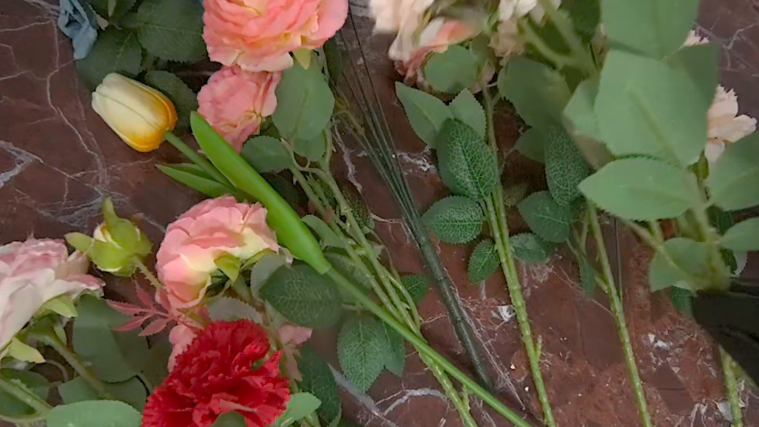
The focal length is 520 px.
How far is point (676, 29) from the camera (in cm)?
20.2
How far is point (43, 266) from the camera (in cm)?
25.2
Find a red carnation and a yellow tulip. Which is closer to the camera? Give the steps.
Red carnation: at (217, 394), depth ~ 20.6 cm
Yellow tulip: at (137, 110), depth ~ 28.6 cm
Depths: 20.6 < 28.6
Closer: red carnation
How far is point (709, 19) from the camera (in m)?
0.441
